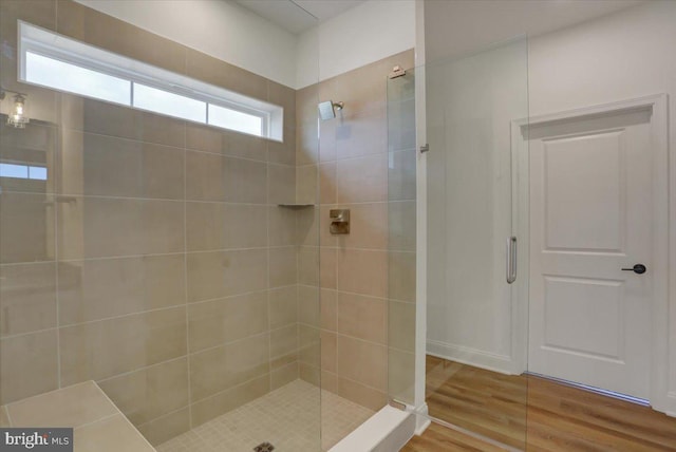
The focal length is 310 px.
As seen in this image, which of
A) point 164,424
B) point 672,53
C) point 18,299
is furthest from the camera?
point 672,53

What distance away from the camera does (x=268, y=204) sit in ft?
7.16

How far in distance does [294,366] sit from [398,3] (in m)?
2.50

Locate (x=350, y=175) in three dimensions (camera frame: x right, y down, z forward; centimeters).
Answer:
(8, -35, 214)

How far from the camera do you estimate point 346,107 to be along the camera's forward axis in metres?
2.16

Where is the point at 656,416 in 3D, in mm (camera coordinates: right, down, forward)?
(2058, 1232, 1981)

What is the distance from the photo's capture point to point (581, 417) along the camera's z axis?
6.49ft

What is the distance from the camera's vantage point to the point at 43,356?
136 centimetres

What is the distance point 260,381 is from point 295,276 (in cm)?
75

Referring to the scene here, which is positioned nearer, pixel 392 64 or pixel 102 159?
pixel 102 159

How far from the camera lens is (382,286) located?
6.56 ft

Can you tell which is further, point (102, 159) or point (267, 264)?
point (267, 264)

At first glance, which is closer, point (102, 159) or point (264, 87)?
point (102, 159)

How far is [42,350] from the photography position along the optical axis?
1355mm

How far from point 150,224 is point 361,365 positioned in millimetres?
1585

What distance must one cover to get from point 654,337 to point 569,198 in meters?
1.09

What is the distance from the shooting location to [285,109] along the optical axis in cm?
227

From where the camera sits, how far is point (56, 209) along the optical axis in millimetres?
1402

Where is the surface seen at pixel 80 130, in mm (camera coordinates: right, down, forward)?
(-1225, -455, 1461)

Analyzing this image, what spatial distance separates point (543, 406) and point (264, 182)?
2487mm

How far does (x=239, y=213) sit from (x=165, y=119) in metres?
0.68

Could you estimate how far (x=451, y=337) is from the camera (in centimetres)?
220

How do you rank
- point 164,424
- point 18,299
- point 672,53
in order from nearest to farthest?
point 18,299
point 164,424
point 672,53
